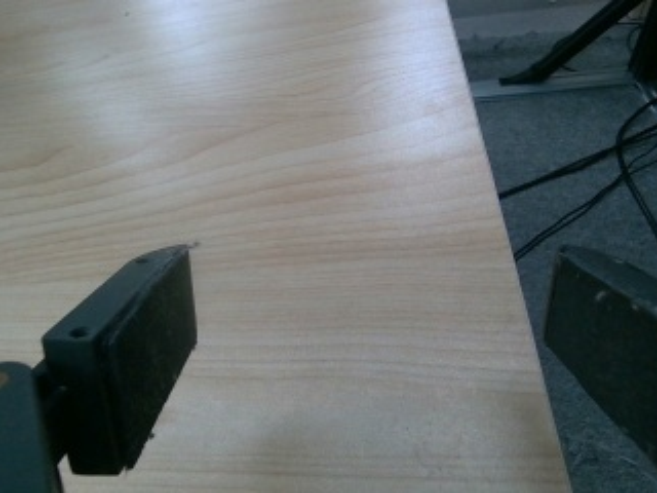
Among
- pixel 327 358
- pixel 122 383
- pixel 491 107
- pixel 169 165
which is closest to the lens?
pixel 122 383

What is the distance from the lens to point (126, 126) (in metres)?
0.230

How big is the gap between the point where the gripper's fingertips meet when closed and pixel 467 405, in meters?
0.042

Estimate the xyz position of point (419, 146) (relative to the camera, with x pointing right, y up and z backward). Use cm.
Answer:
(3.7, 4.1, -18.1)

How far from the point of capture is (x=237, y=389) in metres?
0.129

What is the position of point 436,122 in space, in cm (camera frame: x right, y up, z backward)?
(4.6, 5.3, -18.9)

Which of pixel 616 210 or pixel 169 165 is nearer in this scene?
pixel 169 165

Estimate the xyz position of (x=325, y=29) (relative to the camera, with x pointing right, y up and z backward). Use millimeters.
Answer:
(-2, 127, -260)

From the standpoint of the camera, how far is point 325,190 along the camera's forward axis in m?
0.175

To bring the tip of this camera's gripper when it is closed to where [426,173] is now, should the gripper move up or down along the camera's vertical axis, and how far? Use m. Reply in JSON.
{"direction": "up", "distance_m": 0.037}

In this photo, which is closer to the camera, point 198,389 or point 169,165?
point 198,389

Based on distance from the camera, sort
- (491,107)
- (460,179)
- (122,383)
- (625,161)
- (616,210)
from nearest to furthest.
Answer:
(122,383), (460,179), (616,210), (625,161), (491,107)

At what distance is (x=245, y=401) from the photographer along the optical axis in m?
0.127

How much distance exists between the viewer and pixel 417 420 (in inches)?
4.53

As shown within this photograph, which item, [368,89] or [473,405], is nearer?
[473,405]

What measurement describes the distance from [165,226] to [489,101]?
126.1 cm

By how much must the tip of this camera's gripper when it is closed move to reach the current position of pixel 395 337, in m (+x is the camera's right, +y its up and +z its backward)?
(0.010, -0.018, -0.019)

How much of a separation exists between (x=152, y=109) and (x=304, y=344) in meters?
0.168

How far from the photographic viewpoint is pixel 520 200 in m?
1.018

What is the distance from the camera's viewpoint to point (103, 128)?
23.3 centimetres

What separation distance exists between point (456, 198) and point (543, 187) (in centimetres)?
98.5

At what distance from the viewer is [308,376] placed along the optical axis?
5.04 inches

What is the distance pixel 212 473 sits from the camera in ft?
0.381

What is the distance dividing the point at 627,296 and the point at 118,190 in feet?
0.630

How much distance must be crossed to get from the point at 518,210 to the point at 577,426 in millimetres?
476

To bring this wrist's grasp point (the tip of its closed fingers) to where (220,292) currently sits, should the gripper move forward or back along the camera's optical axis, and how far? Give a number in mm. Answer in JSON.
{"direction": "forward", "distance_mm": 40}

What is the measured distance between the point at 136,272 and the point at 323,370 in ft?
0.208
